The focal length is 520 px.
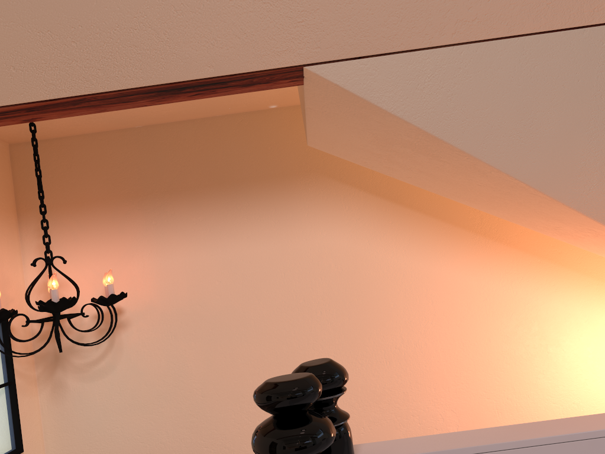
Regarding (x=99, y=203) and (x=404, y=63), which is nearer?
(x=404, y=63)

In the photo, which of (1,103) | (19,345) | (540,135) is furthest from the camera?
(19,345)

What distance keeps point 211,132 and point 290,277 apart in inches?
33.3

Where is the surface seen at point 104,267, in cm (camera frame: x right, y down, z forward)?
(-99, 21, 263)

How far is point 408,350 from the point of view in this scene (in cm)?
256

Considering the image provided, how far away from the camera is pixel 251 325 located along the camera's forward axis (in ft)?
8.50

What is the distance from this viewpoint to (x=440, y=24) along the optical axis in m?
1.29

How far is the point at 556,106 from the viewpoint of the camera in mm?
1432

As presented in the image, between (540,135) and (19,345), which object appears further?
(19,345)

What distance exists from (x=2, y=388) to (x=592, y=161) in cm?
248

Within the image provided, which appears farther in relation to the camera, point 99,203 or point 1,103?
point 99,203

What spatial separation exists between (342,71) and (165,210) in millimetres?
1560

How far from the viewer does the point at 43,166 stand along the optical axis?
270 cm

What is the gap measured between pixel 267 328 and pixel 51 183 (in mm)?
1330

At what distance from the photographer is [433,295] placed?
8.47 feet

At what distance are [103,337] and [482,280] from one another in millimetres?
1811

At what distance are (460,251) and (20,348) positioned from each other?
2197mm

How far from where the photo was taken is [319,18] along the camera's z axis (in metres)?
1.24

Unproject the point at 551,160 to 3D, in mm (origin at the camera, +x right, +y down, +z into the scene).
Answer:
(715, -190, 1514)

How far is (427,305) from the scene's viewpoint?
2578 millimetres

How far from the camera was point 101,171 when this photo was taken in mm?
2692

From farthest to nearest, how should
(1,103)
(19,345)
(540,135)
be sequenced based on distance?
(19,345), (540,135), (1,103)

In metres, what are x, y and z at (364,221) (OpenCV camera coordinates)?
(0.31, -0.03, 2.63)
